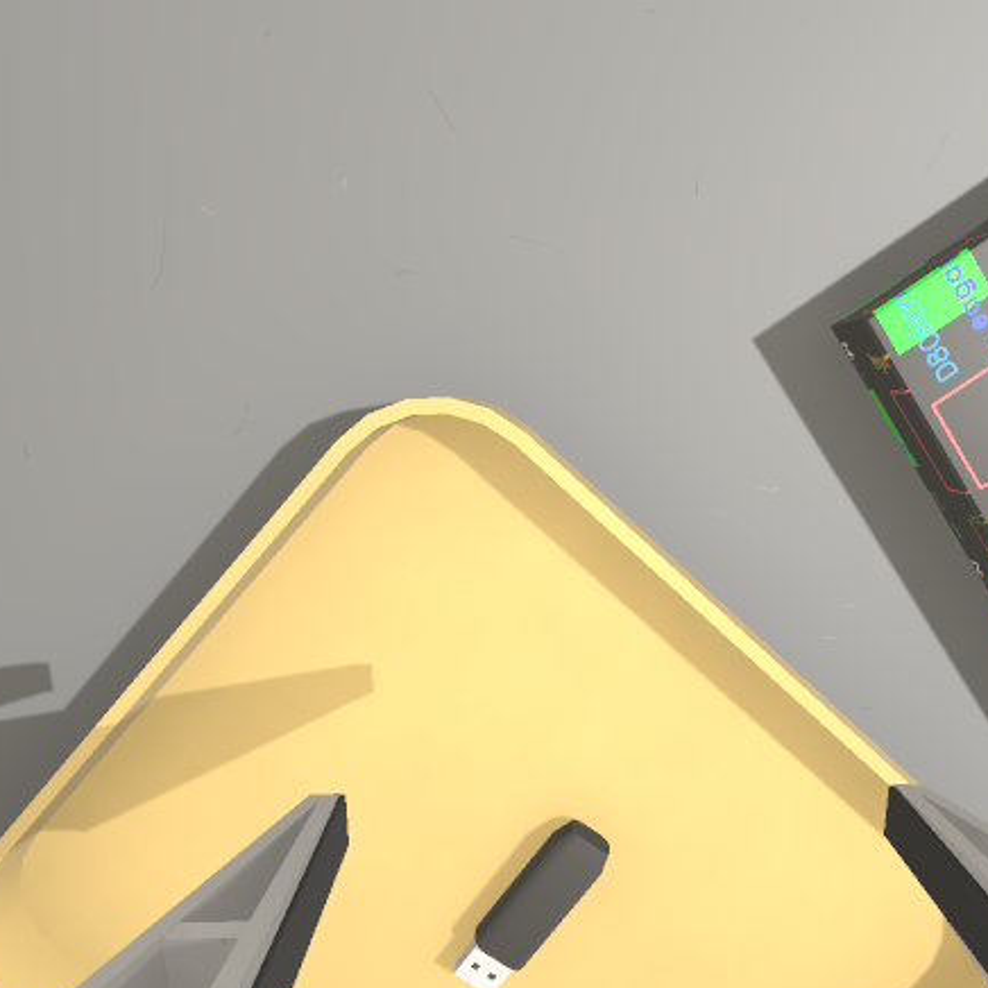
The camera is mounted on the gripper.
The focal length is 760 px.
> How far across, left or right, is the tray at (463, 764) from the jaws?
2.9cm left
> how far left-right is the plug relative to the hand
1.1cm left
> tool tip to point (438, 957), in tool frame
3.8cm left, 10.4cm down, 9.6cm forward
> What's the range from the camera to the plug?
19.3cm
> wrist cam: the plug above or below the jaws' center line, how far
8.1cm down
> how far do I still have to push forward to be even with the tray
9.6cm
